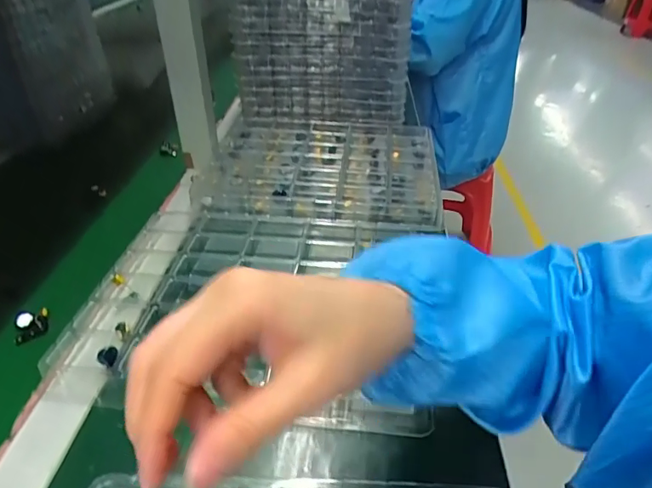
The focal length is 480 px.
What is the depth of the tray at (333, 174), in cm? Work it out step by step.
Edge pixels: (193, 188), (443, 210)
Physical span ≈ 34.9 cm
Apparent span = √((443 − 193)² + (210 − 188)²) = 251 px
Distance = focal length × physical span / apparent span = 480 × 34.9 / 251 = 66.7 cm
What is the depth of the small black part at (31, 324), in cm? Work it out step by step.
Edge pixels: (23, 310), (23, 343)
Physical span ≈ 3.0 cm
Apparent span = 343 − 310 = 33 px
Distance = focal length × physical span / apparent span = 480 × 3.0 / 33 = 43.6 cm
